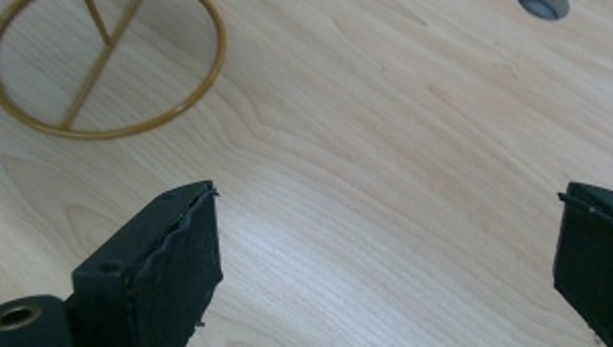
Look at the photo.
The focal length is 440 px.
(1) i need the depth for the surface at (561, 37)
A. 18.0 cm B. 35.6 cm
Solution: B
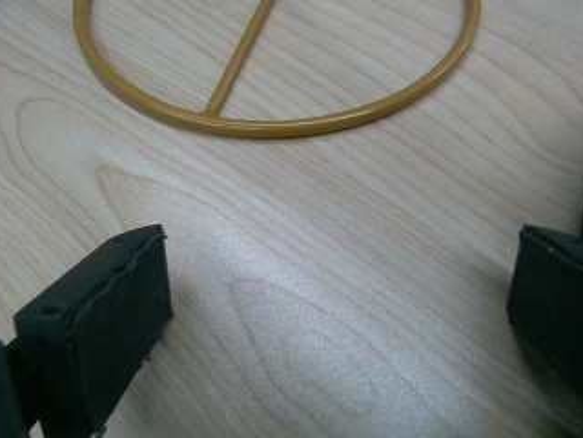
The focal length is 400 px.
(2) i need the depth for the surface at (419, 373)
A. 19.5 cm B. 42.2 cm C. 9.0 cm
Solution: C
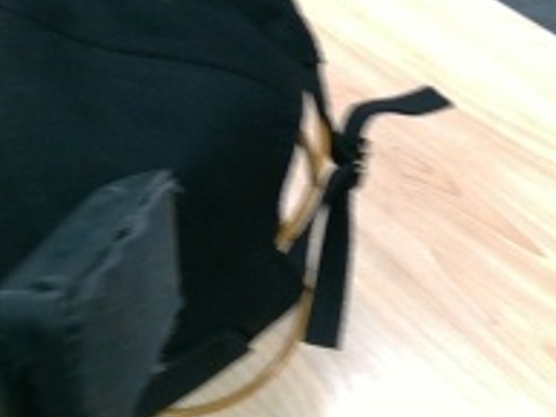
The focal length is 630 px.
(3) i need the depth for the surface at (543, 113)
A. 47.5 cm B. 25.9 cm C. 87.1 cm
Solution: A
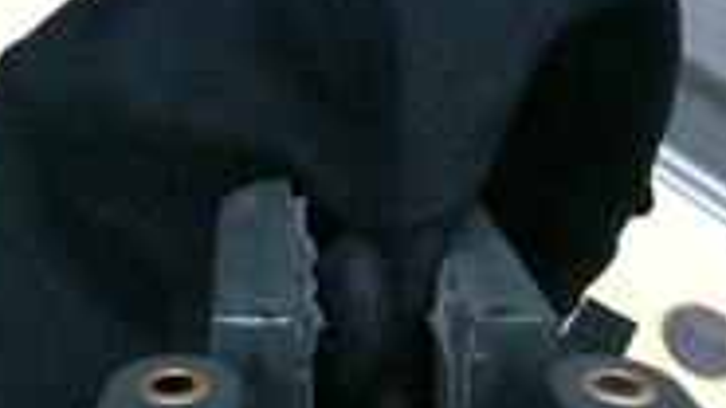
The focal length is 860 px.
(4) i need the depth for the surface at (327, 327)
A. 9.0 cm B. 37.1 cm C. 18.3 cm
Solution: A
